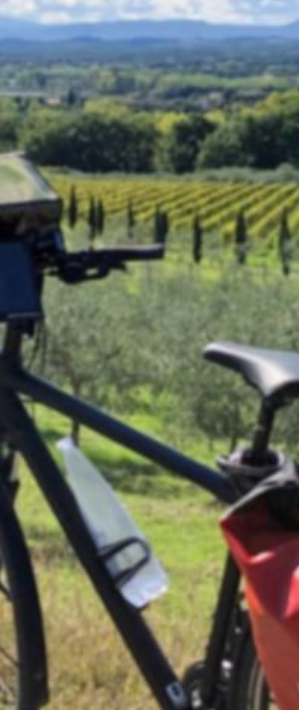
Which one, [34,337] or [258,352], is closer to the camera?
[258,352]

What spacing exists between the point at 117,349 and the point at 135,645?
122ft

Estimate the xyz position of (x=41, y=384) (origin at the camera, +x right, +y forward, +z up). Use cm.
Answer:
(-27, 320, -7)

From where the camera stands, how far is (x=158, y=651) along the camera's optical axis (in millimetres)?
3045

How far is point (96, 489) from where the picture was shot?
10.1ft

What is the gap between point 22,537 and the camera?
318cm

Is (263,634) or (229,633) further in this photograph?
(229,633)

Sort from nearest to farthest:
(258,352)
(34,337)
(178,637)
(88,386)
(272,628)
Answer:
(272,628), (258,352), (34,337), (178,637), (88,386)

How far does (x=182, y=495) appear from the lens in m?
35.4

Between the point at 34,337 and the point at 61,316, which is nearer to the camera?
the point at 34,337

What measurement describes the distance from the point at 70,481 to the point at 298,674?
947 millimetres

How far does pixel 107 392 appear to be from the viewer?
41302 millimetres

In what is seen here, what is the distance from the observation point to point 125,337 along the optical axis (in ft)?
135

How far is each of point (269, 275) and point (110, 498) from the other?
250 ft

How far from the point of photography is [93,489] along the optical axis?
3091 millimetres

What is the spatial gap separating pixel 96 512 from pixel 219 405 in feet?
119

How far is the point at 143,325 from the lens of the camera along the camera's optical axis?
45.1 meters

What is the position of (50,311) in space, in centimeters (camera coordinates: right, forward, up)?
(-297, 3876, 130)

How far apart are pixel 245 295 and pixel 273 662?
49172 mm

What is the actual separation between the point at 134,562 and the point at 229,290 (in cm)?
5140

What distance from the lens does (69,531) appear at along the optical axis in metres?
3.08

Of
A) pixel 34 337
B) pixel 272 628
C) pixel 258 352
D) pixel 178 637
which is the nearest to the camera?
pixel 272 628

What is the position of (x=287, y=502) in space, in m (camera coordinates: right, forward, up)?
(0.25, 2.39, -0.27)
